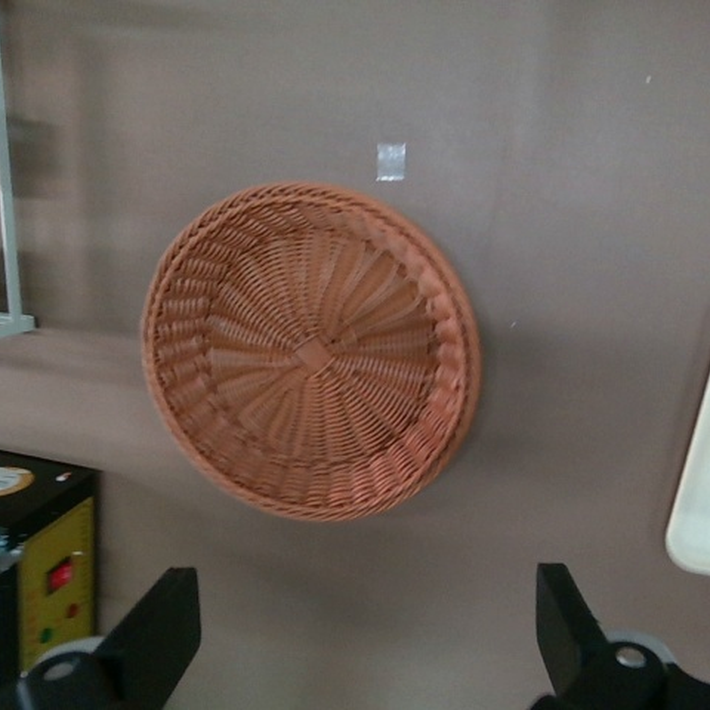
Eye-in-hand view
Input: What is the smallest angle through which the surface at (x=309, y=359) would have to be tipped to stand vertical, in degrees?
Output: about 90 deg
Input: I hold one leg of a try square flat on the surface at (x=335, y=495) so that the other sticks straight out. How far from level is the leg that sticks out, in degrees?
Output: about 30 deg
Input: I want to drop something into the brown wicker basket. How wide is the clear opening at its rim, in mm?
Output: about 273 mm
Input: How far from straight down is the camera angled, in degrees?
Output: about 18 deg
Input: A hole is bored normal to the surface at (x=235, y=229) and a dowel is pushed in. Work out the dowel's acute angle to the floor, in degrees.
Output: about 27 deg
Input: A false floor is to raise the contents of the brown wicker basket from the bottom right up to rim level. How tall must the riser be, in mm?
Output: about 50 mm
